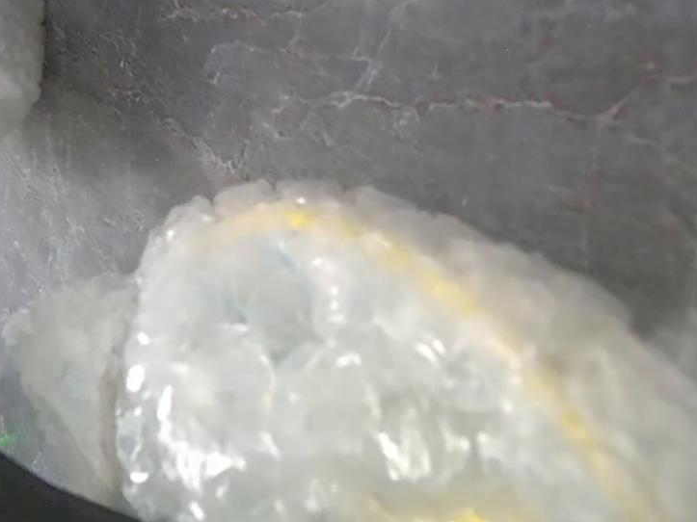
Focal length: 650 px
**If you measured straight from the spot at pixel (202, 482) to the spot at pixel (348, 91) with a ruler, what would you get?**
They're about 3.6 inches apart.

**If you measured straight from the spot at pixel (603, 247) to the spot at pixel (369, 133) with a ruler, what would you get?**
They're about 2.3 inches apart.

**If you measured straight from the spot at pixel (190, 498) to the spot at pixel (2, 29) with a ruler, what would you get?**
They're about 7.2 inches apart.

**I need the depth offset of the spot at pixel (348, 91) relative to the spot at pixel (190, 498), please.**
My estimate is 2.2 inches.

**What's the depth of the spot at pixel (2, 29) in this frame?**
Its depth is about 8.3 inches.

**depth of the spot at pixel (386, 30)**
Looks like 5.7 inches.

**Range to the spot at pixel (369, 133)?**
Looks like 6.0 inches.

